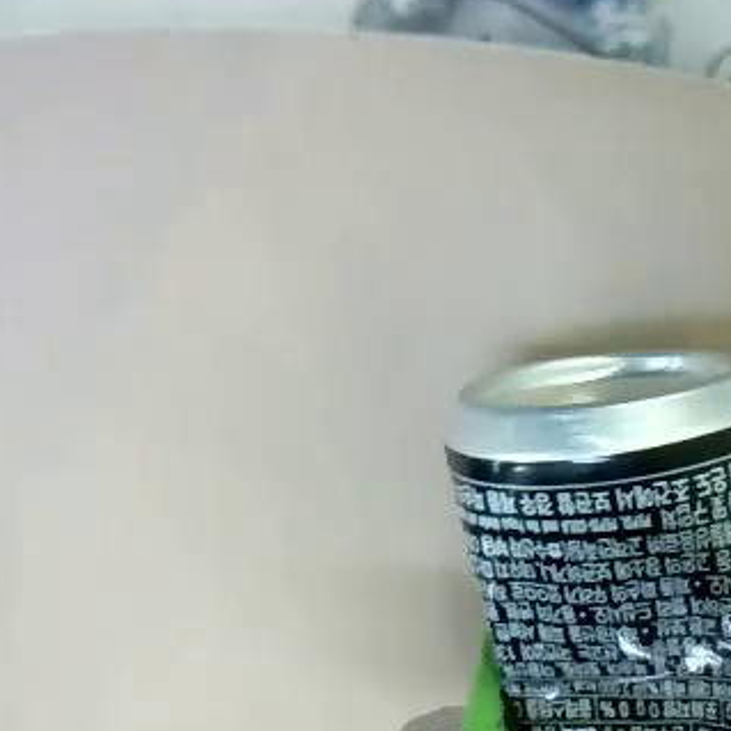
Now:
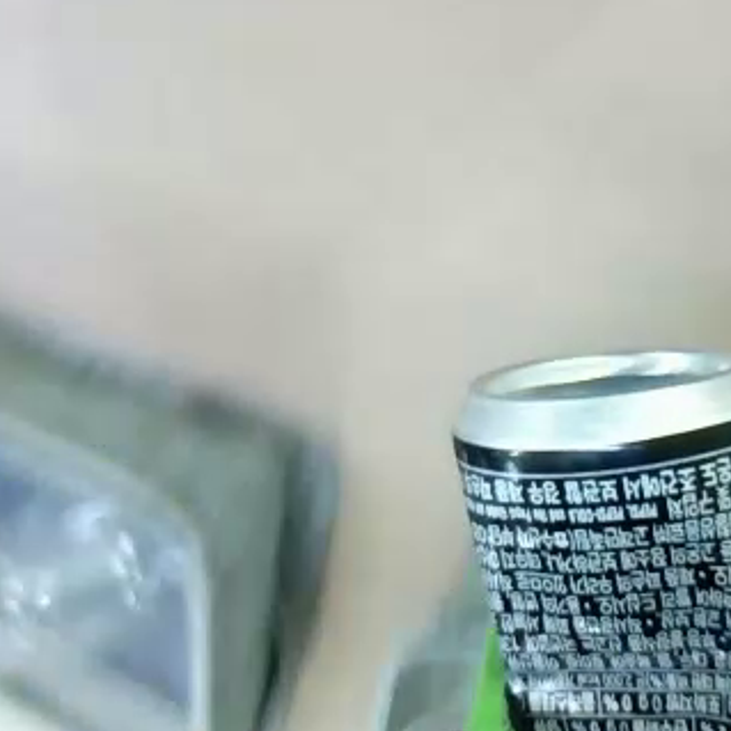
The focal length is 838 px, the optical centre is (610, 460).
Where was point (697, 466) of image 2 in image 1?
moved
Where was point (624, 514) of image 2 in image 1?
moved
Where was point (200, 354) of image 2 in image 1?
out of view
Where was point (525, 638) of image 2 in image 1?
moved
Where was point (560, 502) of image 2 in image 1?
moved
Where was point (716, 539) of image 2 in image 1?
moved
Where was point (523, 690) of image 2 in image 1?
moved
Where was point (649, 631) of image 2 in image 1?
moved
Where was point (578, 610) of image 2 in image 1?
moved
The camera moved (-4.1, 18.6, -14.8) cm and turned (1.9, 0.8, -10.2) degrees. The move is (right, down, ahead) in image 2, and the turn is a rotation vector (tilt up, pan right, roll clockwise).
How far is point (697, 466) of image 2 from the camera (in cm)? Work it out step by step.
Same point in image 1: it moved, so can't triangulate
Depth by eye ≈ 11.4 cm
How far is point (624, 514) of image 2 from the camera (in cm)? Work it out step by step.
Same point in image 1: it moved, so can't triangulate
Depth by eye ≈ 11.6 cm
